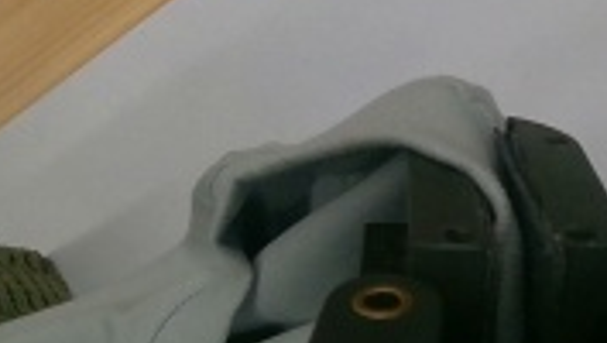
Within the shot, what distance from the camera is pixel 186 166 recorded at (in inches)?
14.90

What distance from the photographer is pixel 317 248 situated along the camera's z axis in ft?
0.416

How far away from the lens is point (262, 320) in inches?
5.13

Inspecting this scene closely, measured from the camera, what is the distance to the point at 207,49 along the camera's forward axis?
387mm

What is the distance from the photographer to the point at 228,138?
375 mm

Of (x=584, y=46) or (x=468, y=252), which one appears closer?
(x=468, y=252)

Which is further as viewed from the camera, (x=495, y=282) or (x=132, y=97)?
(x=132, y=97)

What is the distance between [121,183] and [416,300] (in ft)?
1.080

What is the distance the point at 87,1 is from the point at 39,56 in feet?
0.132

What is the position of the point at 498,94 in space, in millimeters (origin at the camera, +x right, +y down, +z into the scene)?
(93, -36, 343)

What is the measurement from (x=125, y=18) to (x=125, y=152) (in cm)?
8.4

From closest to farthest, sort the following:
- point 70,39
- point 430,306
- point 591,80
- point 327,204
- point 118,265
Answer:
point 430,306
point 327,204
point 591,80
point 118,265
point 70,39

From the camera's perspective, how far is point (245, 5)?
385 millimetres

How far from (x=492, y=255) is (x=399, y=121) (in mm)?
36

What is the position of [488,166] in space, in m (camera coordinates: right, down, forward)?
(0.025, -0.001, 0.096)

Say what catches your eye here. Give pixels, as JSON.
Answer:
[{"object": "garment", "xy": [197, 296]}]

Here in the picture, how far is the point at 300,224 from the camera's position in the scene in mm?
133

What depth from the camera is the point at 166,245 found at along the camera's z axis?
374 mm
